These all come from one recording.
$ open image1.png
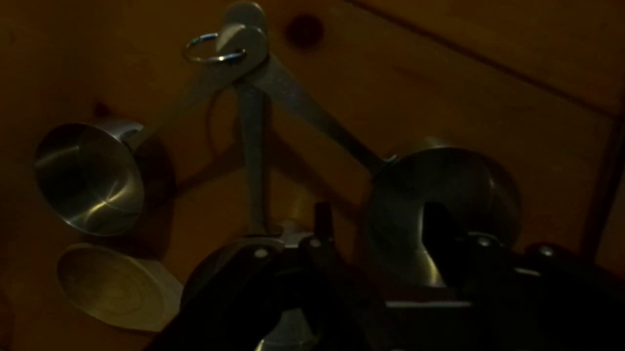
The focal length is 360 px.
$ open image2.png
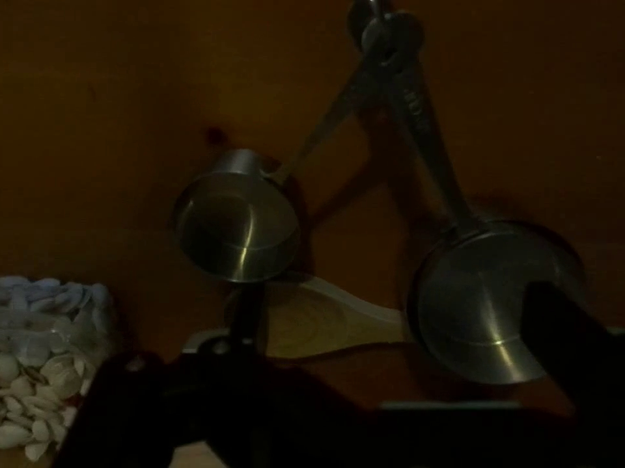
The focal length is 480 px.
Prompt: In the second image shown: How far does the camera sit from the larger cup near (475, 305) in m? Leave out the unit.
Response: 0.222

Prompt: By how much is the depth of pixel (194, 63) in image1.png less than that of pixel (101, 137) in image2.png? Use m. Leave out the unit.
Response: 0.044

